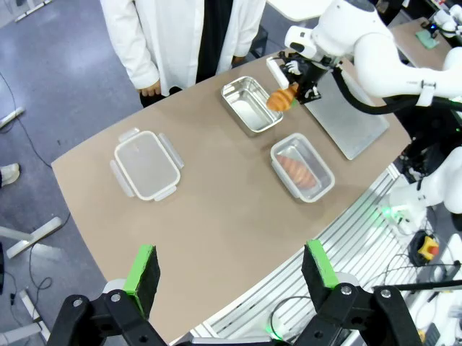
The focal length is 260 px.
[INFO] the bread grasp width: 2.2 inches
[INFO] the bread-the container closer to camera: The bread
